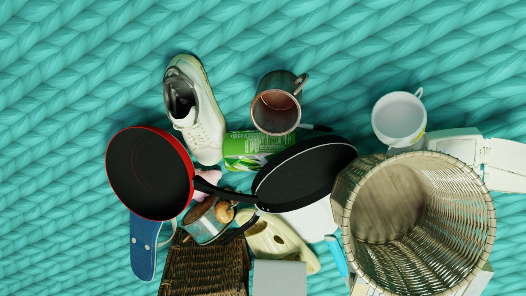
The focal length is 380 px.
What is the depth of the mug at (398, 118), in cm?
68.4
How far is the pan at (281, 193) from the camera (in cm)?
76.8
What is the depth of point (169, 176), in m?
0.73
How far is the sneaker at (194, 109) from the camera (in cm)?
73.8
